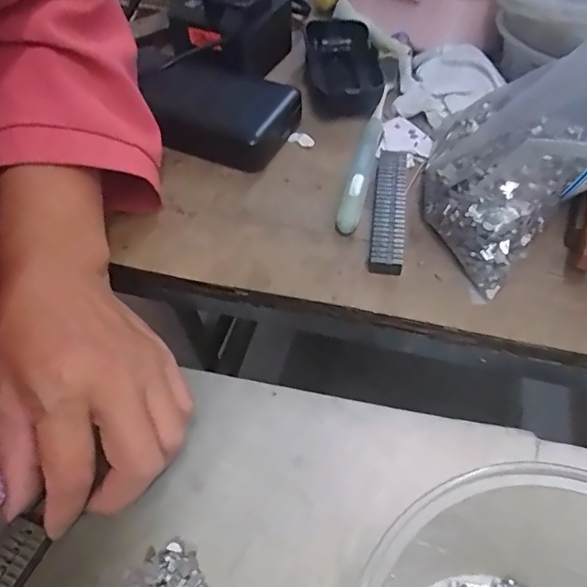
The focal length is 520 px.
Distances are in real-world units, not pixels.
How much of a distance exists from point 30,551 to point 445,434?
20.5 cm

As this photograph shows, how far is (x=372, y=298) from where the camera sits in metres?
0.285

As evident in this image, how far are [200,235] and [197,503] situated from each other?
0.508 feet

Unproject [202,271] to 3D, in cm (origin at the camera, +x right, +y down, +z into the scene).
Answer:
(-5.2, -1.2, 29.9)

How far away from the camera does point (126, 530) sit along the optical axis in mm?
236

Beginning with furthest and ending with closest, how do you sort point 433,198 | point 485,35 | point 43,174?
point 485,35, point 433,198, point 43,174

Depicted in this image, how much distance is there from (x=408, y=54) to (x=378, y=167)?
0.430 feet

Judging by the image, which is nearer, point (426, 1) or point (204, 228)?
point (204, 228)

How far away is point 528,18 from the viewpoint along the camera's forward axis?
12.68 inches

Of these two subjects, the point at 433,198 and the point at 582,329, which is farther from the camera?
the point at 433,198

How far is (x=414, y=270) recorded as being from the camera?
0.967 feet

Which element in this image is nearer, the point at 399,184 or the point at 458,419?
the point at 458,419

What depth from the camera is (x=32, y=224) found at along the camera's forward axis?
10.04 inches

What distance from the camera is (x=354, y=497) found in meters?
0.247

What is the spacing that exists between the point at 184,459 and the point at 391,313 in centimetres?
13.2

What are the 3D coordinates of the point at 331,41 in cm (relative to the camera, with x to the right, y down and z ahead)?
(3.2, -20.8, 43.4)

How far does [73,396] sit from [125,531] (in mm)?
75

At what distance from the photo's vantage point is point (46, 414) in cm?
20.3

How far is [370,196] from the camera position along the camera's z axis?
32.4 cm

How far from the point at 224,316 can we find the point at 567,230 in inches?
8.28

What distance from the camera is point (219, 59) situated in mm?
397

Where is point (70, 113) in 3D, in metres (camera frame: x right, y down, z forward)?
(-0.115, -0.093, 0.273)

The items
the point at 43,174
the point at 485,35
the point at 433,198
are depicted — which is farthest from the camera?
the point at 485,35
